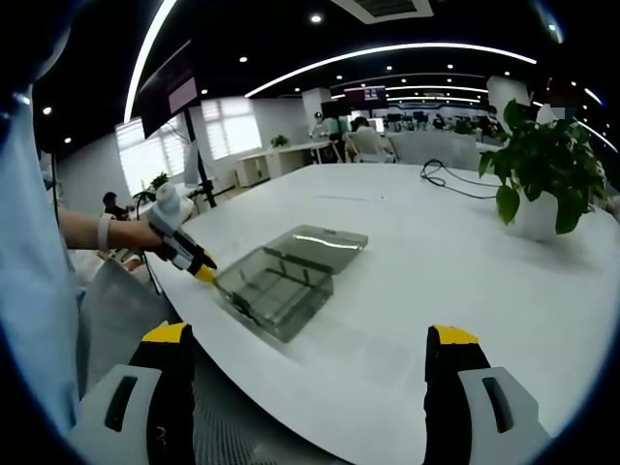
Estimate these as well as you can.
Q1. What's the distance to point x=311, y=277 from the camera position? Roughly is fine.
A1. I'd estimate 12 in.

Q2. Verify: point x=306, y=363 has smaller depth from the camera than point x=367, y=406. (yes/no)
A2. No

Q3. How much deeper does point x=358, y=68 sit in the image than point x=345, y=272? Roughly is fine.
A3. Point x=358, y=68 sits 133 in further back.

Q4. Camera distance of point x=210, y=144? Roughly is fine.
A4. Maybe 164 in.

